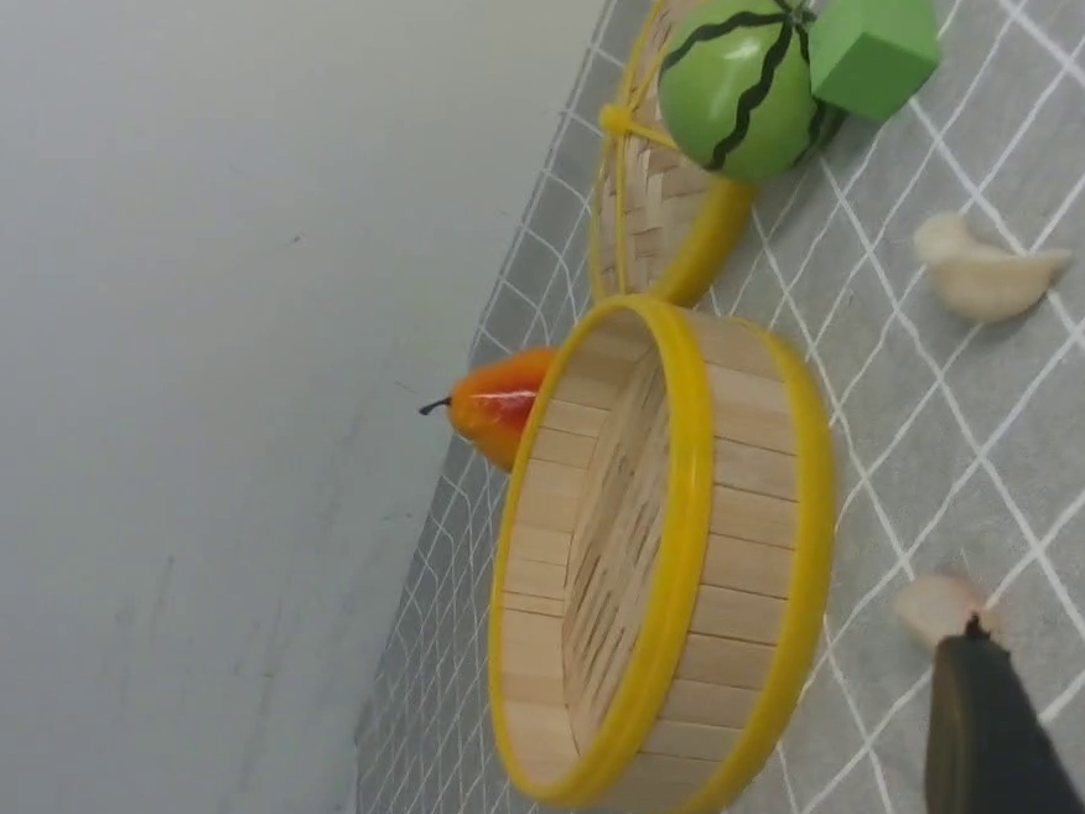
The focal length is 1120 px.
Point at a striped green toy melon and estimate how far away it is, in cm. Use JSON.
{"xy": [745, 114], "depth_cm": 44.4}
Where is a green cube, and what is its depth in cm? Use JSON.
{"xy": [871, 34], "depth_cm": 40.1}
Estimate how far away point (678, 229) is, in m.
0.567
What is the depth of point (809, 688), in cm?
41.0
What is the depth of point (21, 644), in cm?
97.6
